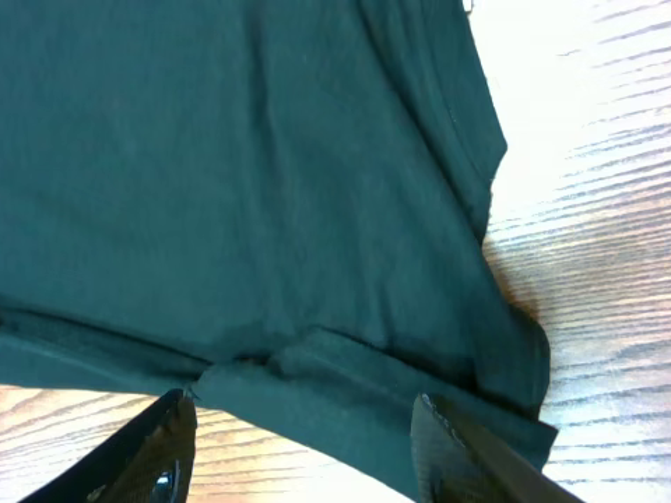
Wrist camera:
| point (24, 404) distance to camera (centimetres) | 37 |
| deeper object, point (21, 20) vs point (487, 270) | point (21, 20) |
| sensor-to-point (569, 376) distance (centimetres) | 23 |
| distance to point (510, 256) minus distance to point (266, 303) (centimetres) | -5 |
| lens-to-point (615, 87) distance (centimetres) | 20 |
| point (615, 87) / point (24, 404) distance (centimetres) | 47 |
